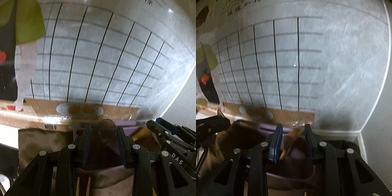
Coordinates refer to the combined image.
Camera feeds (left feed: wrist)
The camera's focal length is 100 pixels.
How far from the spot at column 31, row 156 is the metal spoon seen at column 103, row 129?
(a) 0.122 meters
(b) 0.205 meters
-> b
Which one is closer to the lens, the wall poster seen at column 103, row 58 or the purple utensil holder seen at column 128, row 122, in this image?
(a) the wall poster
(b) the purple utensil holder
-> a
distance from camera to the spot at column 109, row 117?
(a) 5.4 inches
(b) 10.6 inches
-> b
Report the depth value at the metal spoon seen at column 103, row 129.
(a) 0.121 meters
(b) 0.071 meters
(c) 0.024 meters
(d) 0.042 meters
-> a
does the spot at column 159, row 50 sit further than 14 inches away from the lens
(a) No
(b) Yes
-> a
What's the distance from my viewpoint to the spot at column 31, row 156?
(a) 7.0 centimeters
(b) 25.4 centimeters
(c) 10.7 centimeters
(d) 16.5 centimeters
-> d
